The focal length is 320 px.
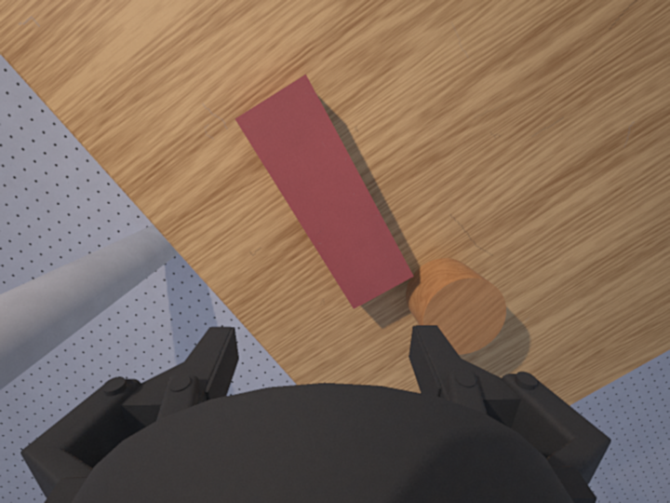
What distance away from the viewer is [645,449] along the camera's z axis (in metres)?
1.251

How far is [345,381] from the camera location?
0.658ft

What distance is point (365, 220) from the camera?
0.501ft

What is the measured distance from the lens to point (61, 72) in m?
0.142

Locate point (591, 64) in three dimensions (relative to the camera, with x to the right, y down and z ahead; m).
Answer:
(0.125, -0.091, 0.157)

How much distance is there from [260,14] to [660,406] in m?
1.757

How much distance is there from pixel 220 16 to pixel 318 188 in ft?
0.279

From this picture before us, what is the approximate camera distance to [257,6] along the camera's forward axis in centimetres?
14.0

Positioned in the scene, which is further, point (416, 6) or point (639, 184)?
point (639, 184)

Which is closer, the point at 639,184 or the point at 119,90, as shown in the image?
the point at 119,90

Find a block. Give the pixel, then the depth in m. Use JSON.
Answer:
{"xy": [325, 191], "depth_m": 0.147}

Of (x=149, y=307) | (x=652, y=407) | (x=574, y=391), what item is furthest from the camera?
(x=652, y=407)

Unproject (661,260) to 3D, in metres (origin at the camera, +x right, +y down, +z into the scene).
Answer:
(0.194, 0.005, 0.192)

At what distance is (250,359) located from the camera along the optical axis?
1004 millimetres

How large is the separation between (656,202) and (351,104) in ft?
0.590

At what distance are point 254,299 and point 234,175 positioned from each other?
0.222 ft

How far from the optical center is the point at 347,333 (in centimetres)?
19.1

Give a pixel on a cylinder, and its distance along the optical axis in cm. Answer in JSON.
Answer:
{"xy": [456, 304], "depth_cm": 15.6}

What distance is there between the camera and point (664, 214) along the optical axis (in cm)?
18.3
